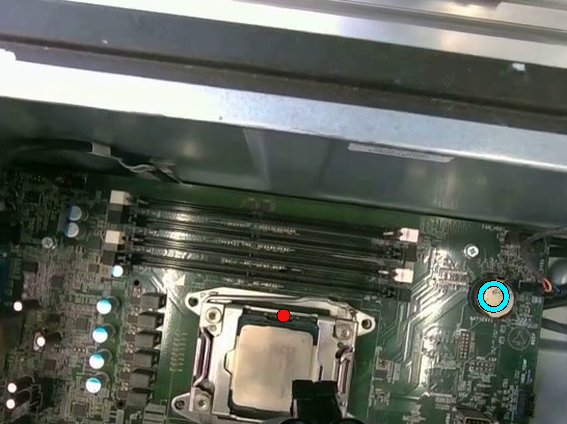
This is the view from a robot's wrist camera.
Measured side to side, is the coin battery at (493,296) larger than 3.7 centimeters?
No.
